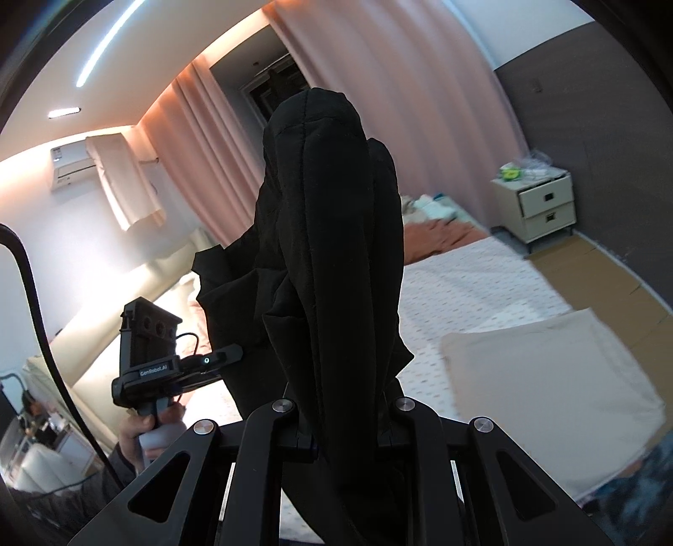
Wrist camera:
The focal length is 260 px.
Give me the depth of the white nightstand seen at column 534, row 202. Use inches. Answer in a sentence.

From the lens, the white nightstand seen at column 534, row 202 is about 41.4 inches away.

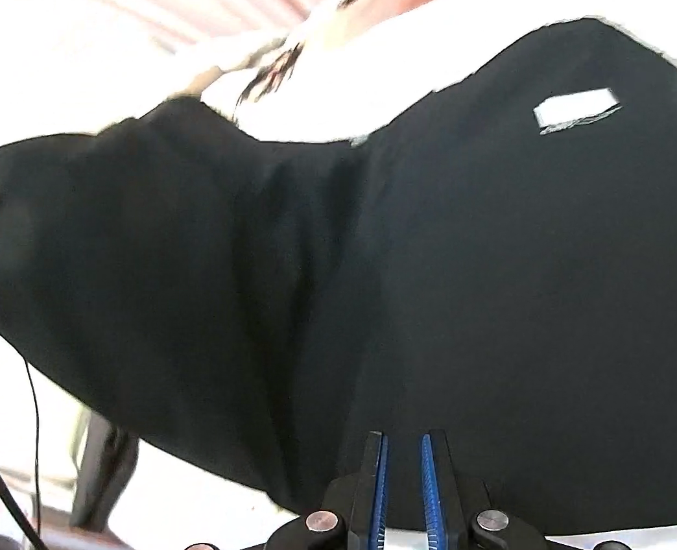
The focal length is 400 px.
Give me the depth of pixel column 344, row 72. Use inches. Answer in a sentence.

From the lens, pixel column 344, row 72 is about 26.2 inches away.

